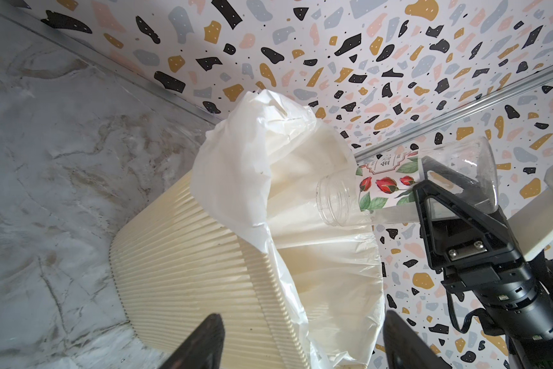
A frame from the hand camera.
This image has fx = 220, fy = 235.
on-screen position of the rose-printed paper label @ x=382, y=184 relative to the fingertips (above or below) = above
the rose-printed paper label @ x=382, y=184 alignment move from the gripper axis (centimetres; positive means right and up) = 6.9, 1.4
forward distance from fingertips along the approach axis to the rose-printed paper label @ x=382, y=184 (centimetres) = 11.3
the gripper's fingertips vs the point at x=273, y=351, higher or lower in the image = higher
